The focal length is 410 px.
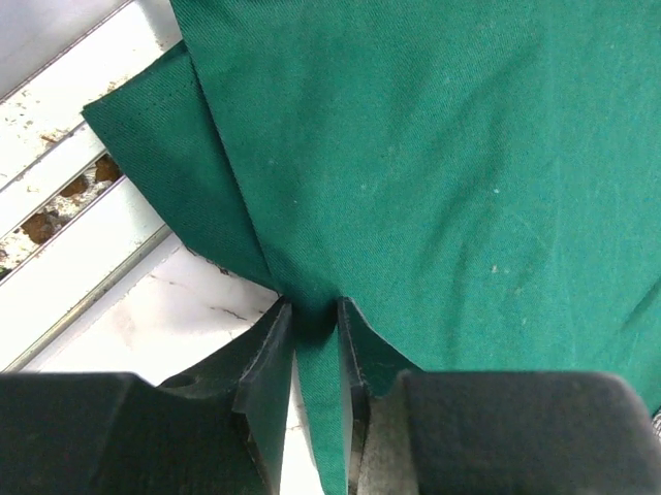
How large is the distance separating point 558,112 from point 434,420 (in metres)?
0.201

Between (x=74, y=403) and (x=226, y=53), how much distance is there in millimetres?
115

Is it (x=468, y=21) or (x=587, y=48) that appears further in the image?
(x=587, y=48)

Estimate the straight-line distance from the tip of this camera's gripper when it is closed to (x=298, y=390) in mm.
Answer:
45

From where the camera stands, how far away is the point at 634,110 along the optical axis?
21.2 centimetres

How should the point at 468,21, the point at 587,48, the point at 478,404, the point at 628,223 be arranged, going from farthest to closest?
the point at 628,223
the point at 587,48
the point at 468,21
the point at 478,404

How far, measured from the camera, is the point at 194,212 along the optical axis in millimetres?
130

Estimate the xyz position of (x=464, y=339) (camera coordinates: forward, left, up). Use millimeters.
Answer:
(202, -65, -44)

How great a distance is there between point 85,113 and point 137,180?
0.022m

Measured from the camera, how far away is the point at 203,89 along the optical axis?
12.1cm

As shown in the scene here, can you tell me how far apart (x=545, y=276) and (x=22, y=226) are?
0.233 m

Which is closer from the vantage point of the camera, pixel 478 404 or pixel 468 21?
pixel 478 404

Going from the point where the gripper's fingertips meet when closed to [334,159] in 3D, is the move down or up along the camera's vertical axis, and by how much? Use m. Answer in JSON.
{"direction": "up", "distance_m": 0.052}

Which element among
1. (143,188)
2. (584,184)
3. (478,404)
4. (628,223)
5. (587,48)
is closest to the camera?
(478,404)

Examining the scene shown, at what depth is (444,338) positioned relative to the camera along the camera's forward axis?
195 millimetres

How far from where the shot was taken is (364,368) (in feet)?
0.264

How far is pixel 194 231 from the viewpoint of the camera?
132 mm

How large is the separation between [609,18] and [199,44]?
18.4 cm

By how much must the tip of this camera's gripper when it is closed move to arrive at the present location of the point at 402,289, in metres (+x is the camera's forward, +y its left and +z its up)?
(0.025, -0.036, 0.003)

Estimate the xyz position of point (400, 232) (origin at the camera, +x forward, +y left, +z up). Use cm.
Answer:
(16.6, -2.7, 0.8)

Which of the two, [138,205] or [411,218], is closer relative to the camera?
[138,205]

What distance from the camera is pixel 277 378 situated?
94 mm

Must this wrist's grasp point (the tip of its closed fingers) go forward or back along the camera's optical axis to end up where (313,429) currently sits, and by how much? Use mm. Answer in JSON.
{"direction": "forward", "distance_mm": 24}

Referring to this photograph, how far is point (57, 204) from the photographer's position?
0.410ft

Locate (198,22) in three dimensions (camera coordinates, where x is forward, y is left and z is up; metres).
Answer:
(0.115, 0.039, 0.066)

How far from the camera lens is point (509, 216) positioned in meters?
0.191

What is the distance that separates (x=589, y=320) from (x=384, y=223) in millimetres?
174
